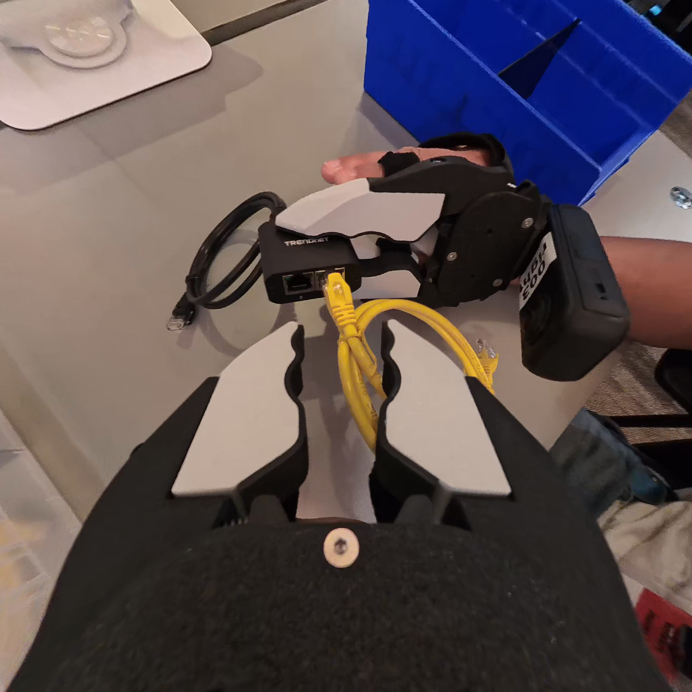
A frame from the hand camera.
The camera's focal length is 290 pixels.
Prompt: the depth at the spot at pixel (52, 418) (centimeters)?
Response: roughly 22.6 centimeters

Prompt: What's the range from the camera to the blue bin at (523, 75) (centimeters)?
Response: roughly 32.6 centimeters

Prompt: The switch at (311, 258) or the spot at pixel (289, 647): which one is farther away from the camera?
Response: the switch at (311, 258)

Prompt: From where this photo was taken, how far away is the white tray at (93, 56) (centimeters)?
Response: roughly 30.7 centimeters

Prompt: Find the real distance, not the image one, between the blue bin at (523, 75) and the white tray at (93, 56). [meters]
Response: roughly 0.467 meters

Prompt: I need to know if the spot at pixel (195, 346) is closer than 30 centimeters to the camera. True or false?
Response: true

